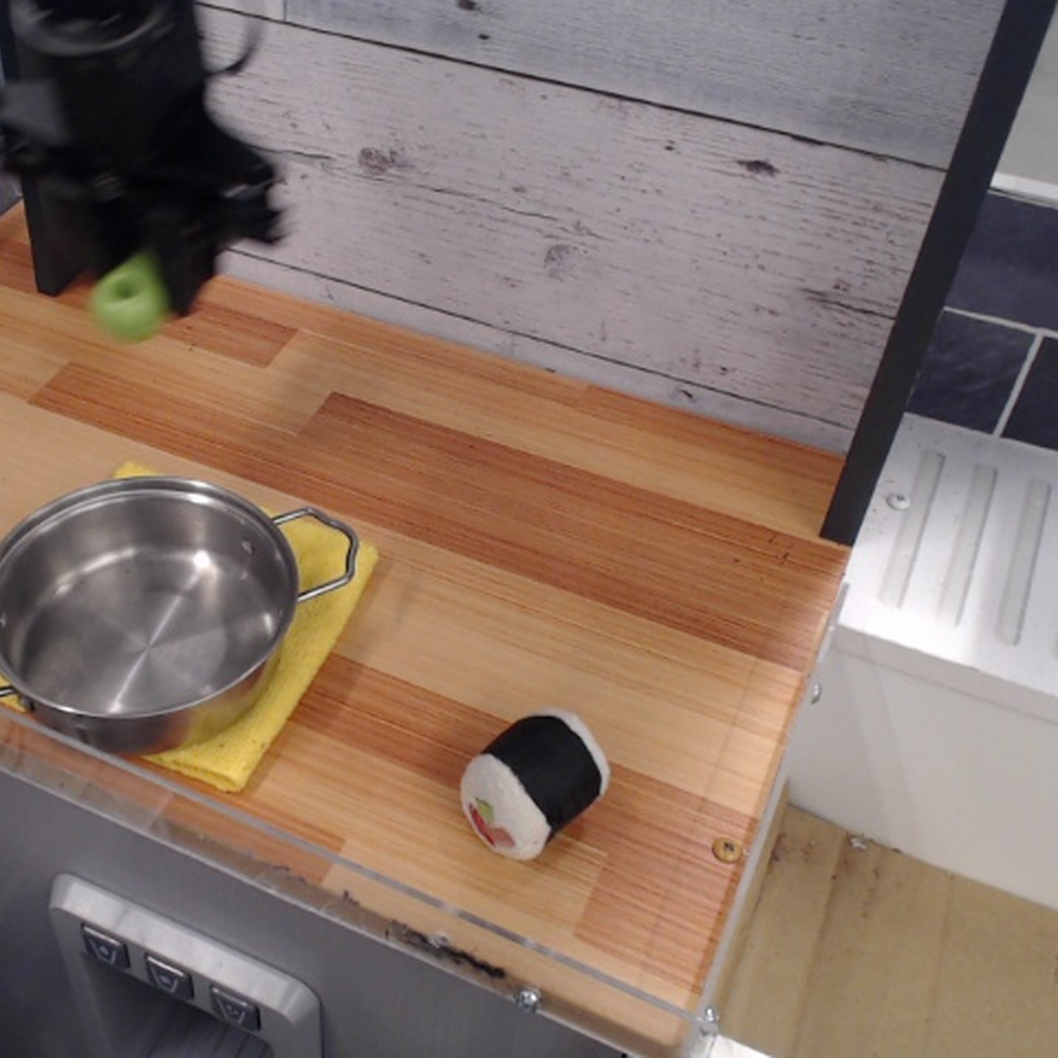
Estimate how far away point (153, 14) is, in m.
0.372
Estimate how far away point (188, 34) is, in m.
0.404
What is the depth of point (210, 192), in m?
0.419
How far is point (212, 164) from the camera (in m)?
0.399
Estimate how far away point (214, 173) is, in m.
0.397
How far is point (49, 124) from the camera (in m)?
0.414
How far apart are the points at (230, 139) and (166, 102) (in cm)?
2.2
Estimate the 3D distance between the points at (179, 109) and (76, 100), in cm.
3.6
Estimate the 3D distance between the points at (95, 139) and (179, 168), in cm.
2.7
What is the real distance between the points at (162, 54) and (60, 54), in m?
0.038
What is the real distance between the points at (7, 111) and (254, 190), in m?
0.085
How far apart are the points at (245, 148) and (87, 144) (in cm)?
4.8
